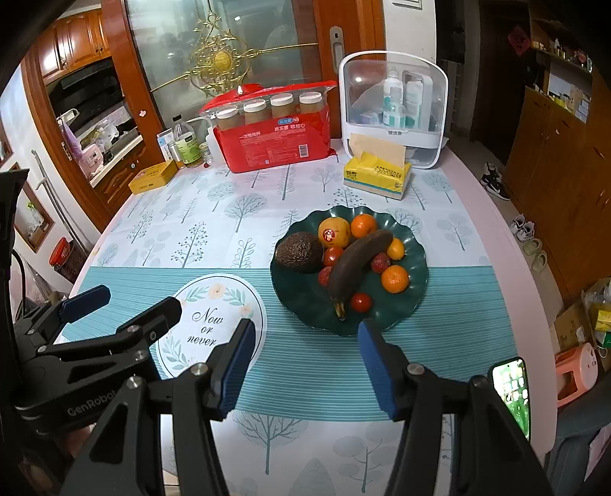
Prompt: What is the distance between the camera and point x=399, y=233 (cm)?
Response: Point x=399, y=233 sits about 36.9 centimeters away.

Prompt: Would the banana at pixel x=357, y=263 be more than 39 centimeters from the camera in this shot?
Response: No

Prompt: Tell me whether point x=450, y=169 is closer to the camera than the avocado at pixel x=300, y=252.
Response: No

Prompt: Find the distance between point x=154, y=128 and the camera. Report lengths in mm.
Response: 625 millimeters from the camera.

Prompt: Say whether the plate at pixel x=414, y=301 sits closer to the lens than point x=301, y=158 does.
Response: Yes

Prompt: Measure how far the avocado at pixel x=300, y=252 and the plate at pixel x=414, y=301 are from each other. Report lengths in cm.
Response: ~17.1 centimeters

